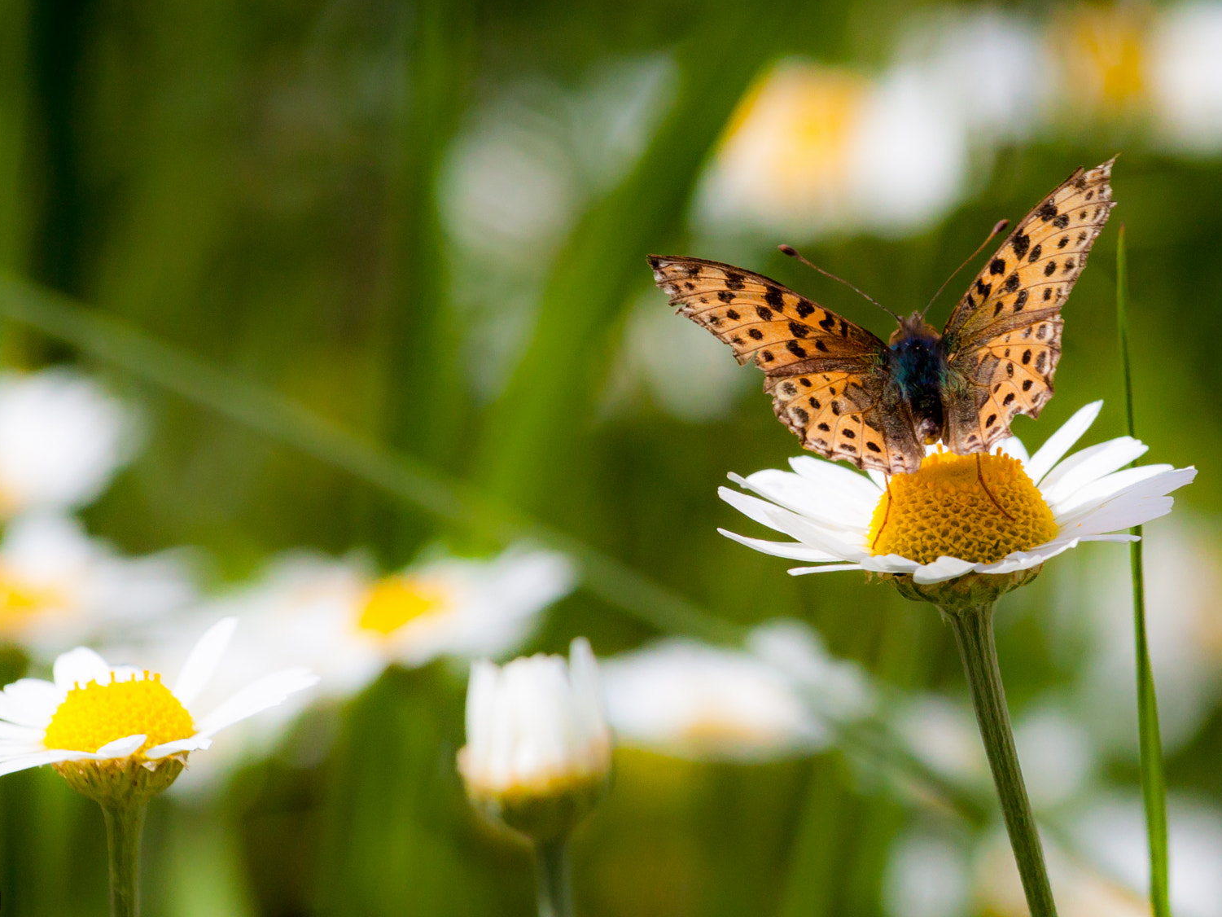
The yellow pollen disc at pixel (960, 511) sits 17 cm from the camera.
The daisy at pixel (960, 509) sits 17 cm from the camera.
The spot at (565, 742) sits 17 cm from the camera.
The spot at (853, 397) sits 19 cm from the camera.
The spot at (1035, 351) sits 19 cm from the camera.
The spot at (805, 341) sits 20 cm from the camera.
